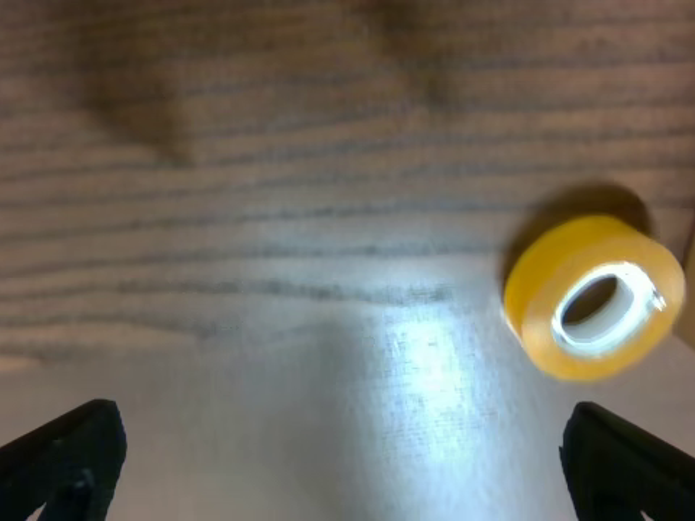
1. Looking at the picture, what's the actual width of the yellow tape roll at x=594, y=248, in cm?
approximately 5.3 cm
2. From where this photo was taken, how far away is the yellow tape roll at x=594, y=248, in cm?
approximately 14.8 cm
